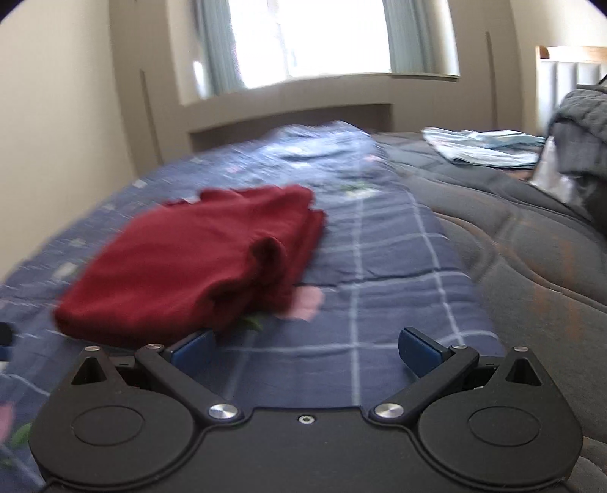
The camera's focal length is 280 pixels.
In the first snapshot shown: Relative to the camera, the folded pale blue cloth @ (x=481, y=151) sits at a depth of 27 inches.
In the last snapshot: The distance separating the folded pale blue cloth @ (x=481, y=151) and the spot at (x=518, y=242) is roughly 22 inches.
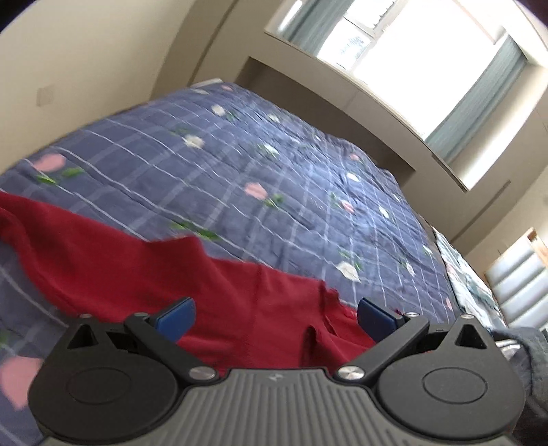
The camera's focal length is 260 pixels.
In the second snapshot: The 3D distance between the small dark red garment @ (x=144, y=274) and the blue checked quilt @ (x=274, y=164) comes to 17 inches.
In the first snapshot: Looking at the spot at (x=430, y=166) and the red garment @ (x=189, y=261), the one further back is the spot at (x=430, y=166).
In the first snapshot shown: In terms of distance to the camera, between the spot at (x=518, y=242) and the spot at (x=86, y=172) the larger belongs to the spot at (x=86, y=172).
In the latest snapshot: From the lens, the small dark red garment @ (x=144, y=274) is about 9 inches away.
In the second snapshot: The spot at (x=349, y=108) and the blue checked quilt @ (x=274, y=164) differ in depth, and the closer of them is the blue checked quilt @ (x=274, y=164).
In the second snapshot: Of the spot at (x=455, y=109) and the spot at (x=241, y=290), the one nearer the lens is the spot at (x=241, y=290).
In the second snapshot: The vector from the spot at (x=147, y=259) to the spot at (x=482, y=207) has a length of 90 inches.
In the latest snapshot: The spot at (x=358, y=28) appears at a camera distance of 58 inches.
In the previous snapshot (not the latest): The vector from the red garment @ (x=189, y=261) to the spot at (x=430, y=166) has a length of 25 inches.
